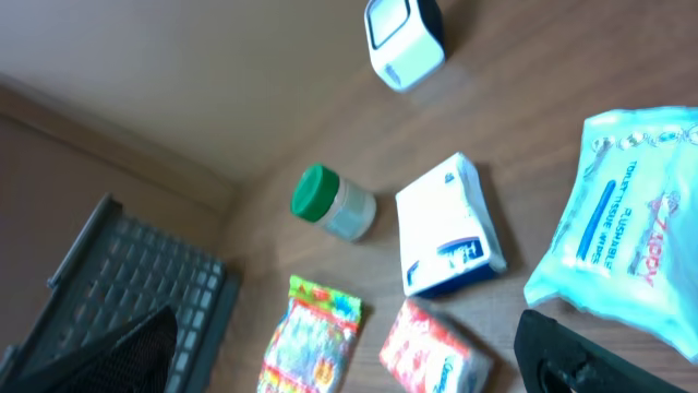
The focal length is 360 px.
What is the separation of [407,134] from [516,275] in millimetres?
240

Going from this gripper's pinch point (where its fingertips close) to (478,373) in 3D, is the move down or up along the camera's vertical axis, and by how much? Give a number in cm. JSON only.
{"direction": "down", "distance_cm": 7.5}

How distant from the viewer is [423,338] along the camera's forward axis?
0.240m

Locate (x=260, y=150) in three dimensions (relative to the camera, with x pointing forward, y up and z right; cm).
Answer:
(95.9, 12.2, -23.2)

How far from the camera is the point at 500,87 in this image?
339 millimetres

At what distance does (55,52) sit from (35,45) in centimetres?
3.7

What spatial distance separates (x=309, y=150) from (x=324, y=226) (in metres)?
0.345

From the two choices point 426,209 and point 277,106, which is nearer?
point 426,209

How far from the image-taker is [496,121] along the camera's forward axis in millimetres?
323

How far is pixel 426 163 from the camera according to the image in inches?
14.97

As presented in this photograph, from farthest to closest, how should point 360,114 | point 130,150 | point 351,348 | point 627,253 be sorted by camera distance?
point 130,150, point 360,114, point 351,348, point 627,253

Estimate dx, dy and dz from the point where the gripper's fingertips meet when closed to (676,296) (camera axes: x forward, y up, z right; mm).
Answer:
(49, -7, 136)

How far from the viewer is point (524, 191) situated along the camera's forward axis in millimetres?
266

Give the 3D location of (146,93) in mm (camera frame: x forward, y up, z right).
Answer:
(834, 242, -473)

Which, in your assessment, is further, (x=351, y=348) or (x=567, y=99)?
(x=351, y=348)

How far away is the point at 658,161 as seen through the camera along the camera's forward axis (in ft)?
0.562

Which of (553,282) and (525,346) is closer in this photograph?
(525,346)

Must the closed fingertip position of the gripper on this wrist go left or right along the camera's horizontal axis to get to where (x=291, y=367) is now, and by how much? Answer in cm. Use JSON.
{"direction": "left", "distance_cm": 5.5}

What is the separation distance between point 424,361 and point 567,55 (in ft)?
0.877

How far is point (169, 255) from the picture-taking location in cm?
62.8

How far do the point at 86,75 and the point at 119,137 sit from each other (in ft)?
0.588

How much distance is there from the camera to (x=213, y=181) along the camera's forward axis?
1.057m

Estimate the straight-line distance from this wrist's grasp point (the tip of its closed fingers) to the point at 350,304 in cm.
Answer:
27.3

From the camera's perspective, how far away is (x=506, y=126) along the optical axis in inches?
12.21

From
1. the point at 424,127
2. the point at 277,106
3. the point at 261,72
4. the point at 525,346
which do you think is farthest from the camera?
the point at 277,106

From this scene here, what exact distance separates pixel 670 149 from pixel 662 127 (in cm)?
1.6

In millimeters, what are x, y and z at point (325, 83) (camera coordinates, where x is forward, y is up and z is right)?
(731, 230, -42)
